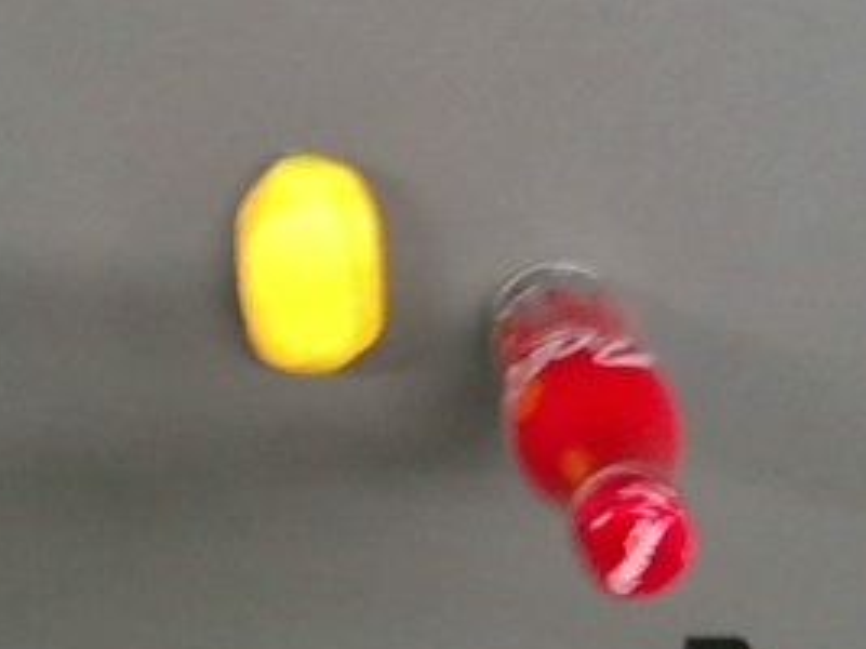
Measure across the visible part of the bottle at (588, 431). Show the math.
Physical size ≈ 4.8 cm
Edges: (519, 466), (670, 391)
Size in pixels = √((670 - 519)² + (466 - 391)²) = 169 px
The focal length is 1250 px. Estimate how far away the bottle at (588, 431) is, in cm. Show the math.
Distance from the camera = focal length × physical size / size in pixels = 1250 × 4.8 / 169 = 35.5 cm
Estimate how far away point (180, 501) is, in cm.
49.9
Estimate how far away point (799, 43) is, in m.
0.46
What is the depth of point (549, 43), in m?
0.46
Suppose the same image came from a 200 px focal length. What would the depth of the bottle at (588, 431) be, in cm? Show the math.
Distance from the camera = focal length × physical size / size in pixels = 200 × 4.8 / 169 = 5.7 cm
